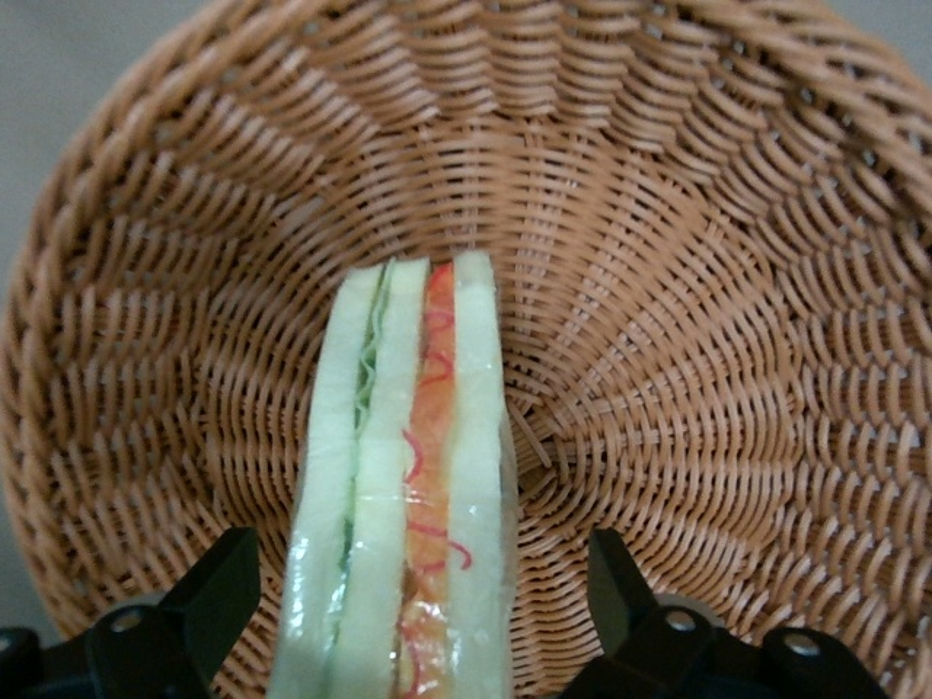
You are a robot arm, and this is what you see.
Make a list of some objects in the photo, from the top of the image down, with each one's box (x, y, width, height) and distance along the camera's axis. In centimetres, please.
- brown wicker basket: [0, 0, 932, 699]; 18.2 cm
- wrapped sandwich: [269, 252, 247, 447]; 12.4 cm

